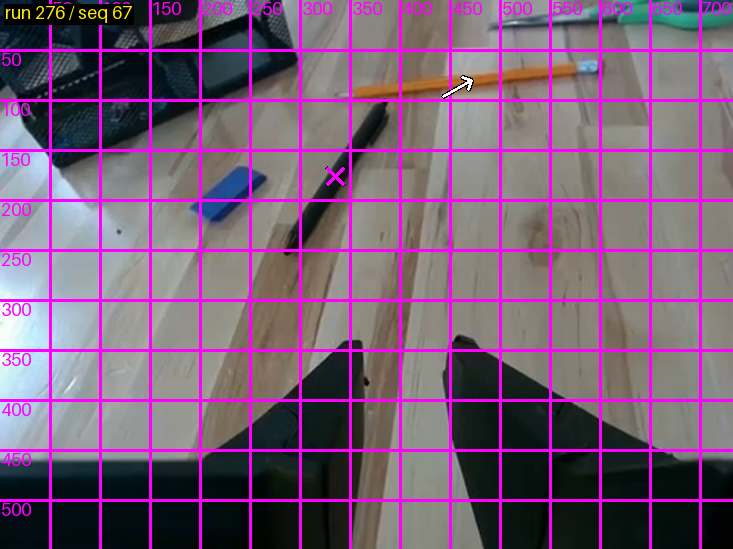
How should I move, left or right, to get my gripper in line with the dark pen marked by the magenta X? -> left
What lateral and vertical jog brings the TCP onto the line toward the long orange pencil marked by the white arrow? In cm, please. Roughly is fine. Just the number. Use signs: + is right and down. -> (6, -7)
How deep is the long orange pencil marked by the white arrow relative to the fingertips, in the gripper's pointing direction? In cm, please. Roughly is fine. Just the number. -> 28
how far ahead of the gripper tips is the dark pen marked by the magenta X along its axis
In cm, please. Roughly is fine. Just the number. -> 21
